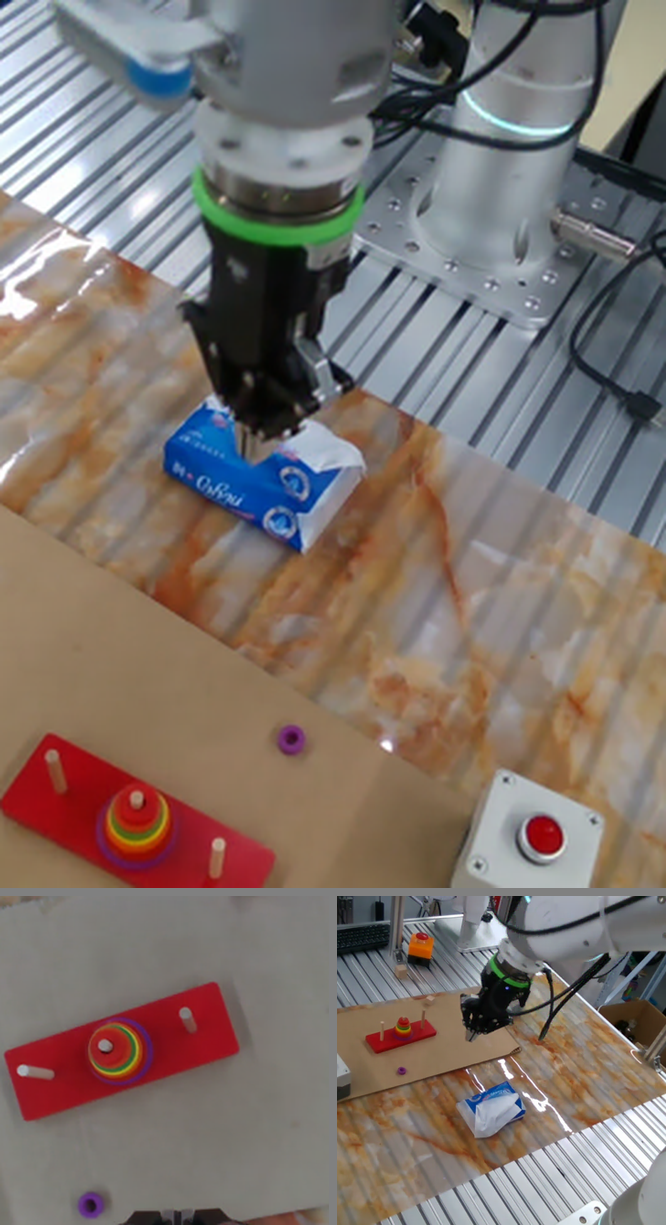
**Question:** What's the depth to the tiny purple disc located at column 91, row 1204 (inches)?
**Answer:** 19 inches

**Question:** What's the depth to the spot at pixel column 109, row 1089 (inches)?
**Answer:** 18 inches

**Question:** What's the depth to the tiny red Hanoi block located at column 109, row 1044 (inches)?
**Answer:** 16 inches

